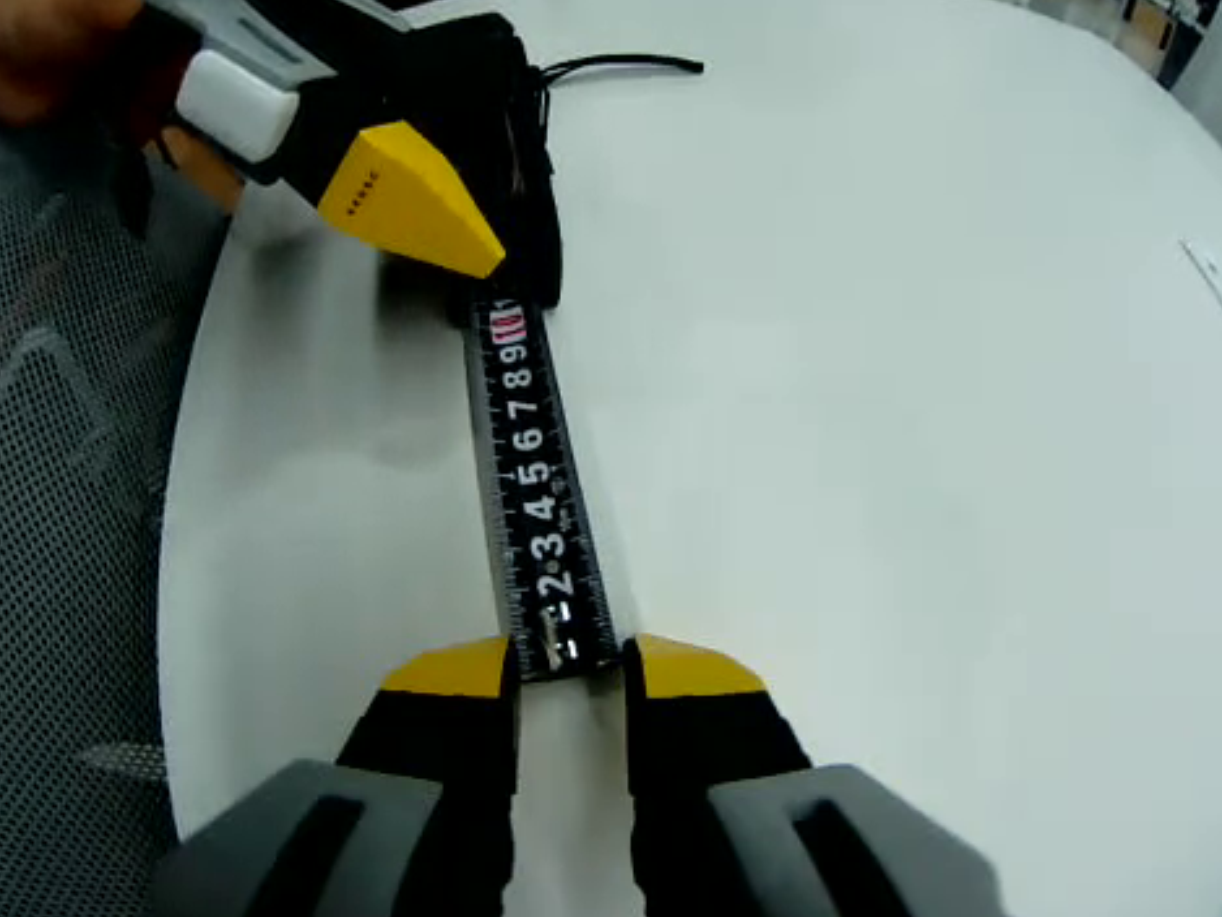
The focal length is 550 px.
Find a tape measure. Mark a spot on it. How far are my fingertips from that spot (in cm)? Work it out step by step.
Where the fingertips would meet: pixel (591, 633), depth ≈ 12.5 cm
Tape measure: pixel (553, 597), depth ≈ 11.5 cm
Ahead = object depth - fingertip depth = 11.5 - 12.5 = -1.0 cm
Right of the fingertips ≈ -0.9 cm
Down from the fingertips ≈ -1.4 cm
Total distance = √(ahead² + right² + down²) = √((-1.0)² + (-0.9)² + (-1.4)²) = 1.9 cm
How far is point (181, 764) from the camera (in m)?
0.105
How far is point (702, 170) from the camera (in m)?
0.221
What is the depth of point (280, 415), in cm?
17.2
